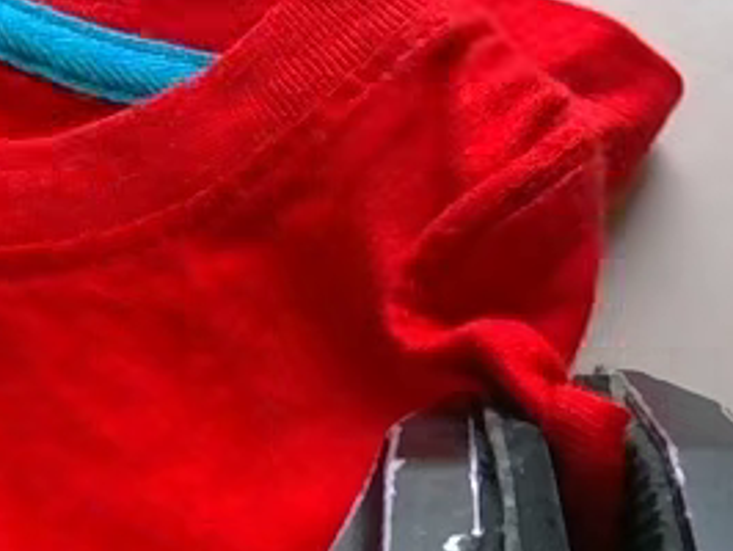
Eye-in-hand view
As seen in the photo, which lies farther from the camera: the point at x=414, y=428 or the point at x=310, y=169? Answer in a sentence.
Out of the point at x=414, y=428 and the point at x=310, y=169, the one further from the camera is the point at x=310, y=169.
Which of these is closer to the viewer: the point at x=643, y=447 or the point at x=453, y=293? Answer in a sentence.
Of the point at x=643, y=447 and the point at x=453, y=293, nearest the camera position is the point at x=643, y=447.
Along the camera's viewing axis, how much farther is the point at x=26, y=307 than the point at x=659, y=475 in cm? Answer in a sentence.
How much farther the point at x=26, y=307 is than the point at x=659, y=475 from the camera: 6.5 centimetres.
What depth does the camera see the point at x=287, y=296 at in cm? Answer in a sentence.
The camera's distance to the point at x=287, y=296 comes out to 12.6 centimetres.
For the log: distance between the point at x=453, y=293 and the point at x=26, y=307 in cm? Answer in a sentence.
The distance separating the point at x=453, y=293 and the point at x=26, y=307 is roughly 6.0 centimetres.
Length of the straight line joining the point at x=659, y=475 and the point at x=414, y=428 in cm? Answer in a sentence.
The distance separating the point at x=659, y=475 and the point at x=414, y=428 is roughly 1.9 centimetres.
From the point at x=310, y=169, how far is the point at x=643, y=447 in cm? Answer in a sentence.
The point at x=310, y=169 and the point at x=643, y=447 are 6.1 centimetres apart.
